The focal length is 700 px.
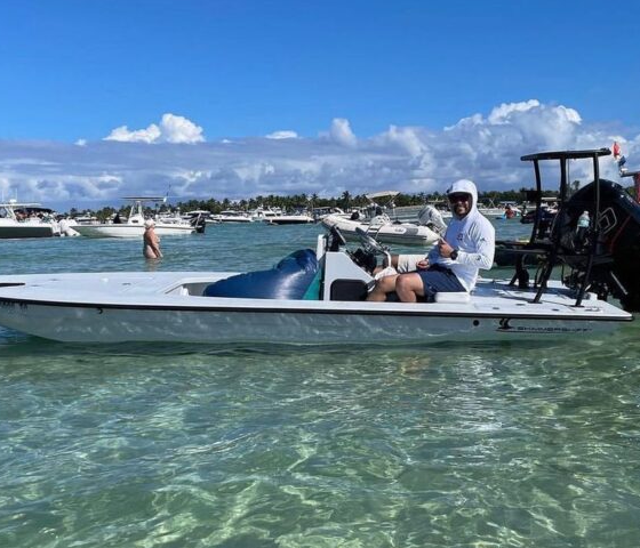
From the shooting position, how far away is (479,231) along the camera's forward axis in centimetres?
837

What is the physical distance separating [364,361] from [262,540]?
408 cm

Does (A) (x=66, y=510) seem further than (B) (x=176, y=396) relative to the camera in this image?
No

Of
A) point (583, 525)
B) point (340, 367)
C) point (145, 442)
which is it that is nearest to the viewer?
point (583, 525)

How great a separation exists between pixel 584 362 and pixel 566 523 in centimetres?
422

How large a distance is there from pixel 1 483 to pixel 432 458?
298 centimetres

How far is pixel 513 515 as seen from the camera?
435 centimetres

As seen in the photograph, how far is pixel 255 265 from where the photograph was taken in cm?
2490

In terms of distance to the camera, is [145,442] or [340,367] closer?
[145,442]

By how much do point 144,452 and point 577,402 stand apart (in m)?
3.91

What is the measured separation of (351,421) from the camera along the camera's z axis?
599cm

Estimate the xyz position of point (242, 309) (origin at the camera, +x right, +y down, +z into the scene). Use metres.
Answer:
(-0.89, 0.41, 8.16)

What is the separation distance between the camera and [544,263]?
31.3ft

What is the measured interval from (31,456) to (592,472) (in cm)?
404

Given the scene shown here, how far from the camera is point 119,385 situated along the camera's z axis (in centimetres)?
719

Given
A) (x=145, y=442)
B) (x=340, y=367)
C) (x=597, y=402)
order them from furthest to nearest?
(x=340, y=367)
(x=597, y=402)
(x=145, y=442)

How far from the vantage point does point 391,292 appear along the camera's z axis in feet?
28.1

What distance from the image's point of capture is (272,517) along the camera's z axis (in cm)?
434

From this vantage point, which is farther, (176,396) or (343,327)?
(343,327)

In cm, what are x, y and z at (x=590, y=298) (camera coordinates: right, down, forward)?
(341, 31, 892)

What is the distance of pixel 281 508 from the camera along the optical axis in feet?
14.6

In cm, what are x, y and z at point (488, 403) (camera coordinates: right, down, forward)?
(154, 118, 651)

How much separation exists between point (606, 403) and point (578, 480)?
6.42 ft
